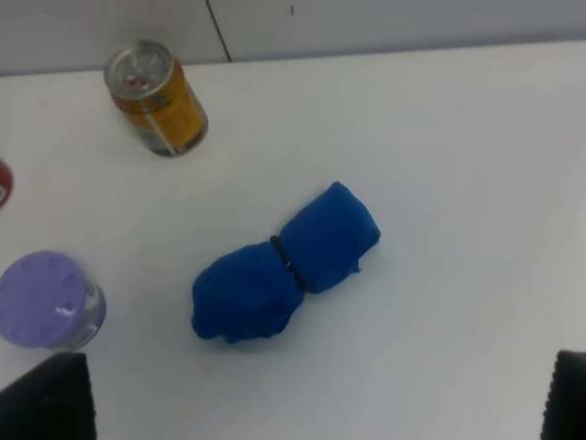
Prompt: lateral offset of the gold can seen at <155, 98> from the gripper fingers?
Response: 4.5in left, roughly.

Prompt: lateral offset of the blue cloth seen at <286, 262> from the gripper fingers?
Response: 0.5in left, roughly.

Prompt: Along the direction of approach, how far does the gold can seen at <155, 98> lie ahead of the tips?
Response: 16.0in ahead.

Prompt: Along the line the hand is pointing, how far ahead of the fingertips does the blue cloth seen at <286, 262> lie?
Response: Estimated 13.0in.

